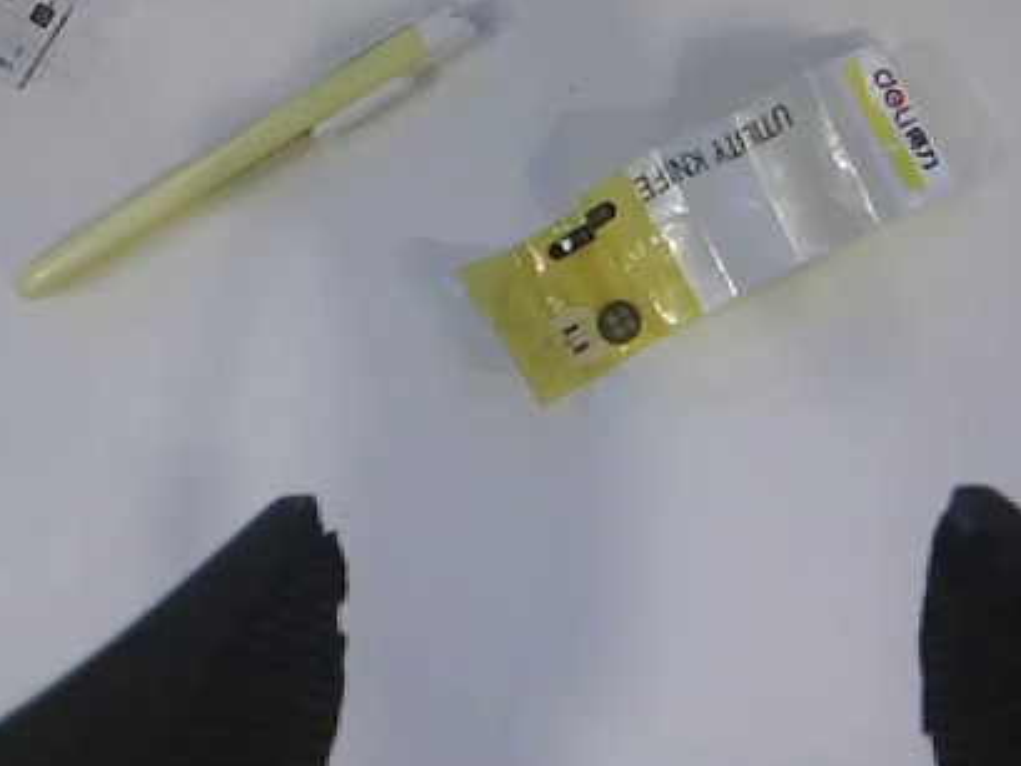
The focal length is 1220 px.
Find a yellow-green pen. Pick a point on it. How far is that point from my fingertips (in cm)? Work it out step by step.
Where the fingertips would meet: pixel (622, 528), depth ≈ 12.1 cm
Yellow-green pen: pixel (375, 78), depth ≈ 29.8 cm
Forward = object depth - fingertip depth = 29.8 - 12.1 = 17.7 cm
Right of the fingertips ≈ -6.2 cm
Down from the fingertips ≈ -7.2 cm
Straight-line distance = √(forward² + right² + down²) = √(17.7² + (-6.2)² + (-7.2)²) = 20.1 cm
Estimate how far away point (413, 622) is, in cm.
30.4
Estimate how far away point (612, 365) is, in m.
0.30
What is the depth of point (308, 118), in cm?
29.9
